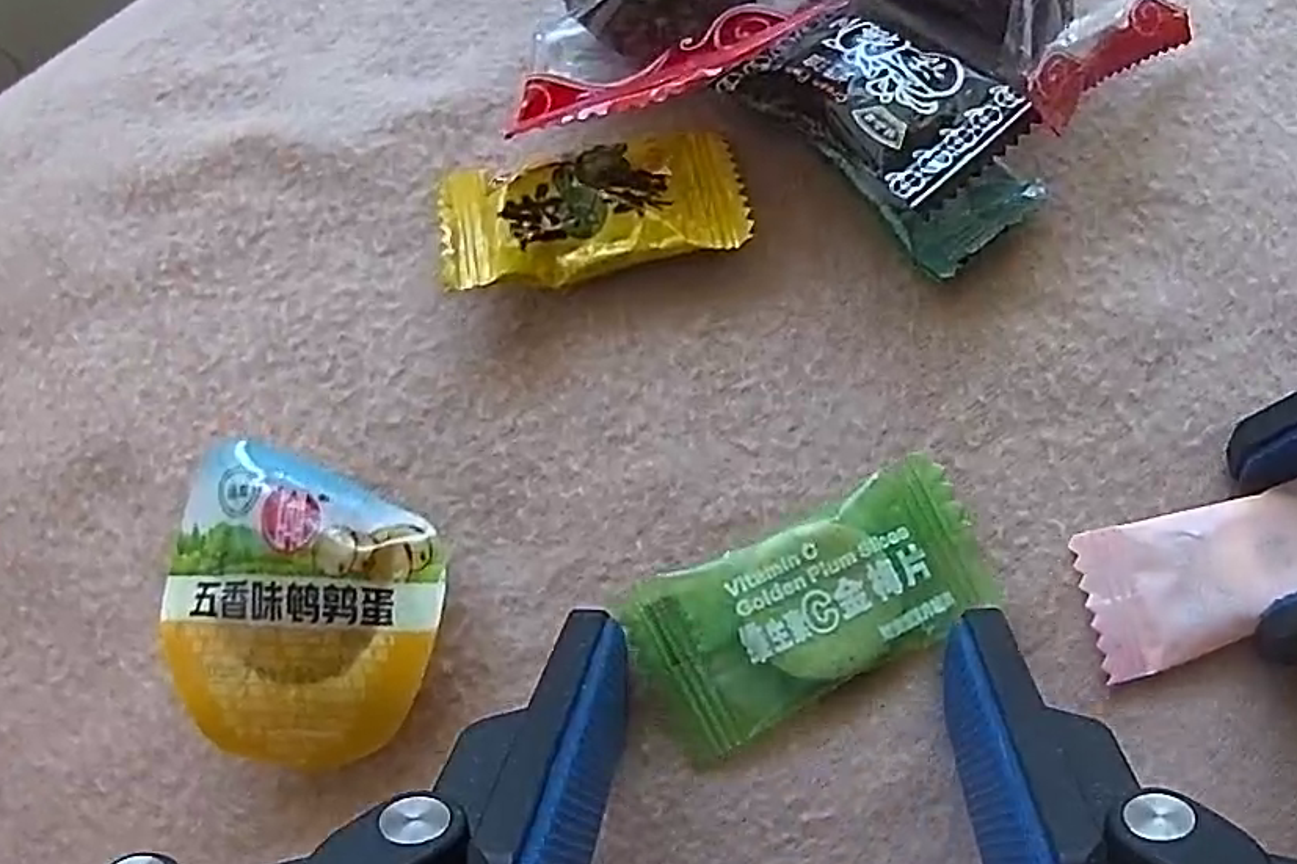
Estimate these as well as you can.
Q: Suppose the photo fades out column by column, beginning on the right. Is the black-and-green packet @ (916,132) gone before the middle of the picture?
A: yes
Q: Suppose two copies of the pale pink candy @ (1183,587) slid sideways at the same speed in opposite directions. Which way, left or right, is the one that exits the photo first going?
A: right
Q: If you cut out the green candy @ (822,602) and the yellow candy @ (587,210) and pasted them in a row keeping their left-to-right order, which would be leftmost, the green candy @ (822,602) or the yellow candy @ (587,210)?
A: the yellow candy
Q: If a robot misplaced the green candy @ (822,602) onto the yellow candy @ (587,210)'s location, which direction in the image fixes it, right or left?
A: right
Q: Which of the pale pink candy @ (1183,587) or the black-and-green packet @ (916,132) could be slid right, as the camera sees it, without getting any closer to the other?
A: the pale pink candy
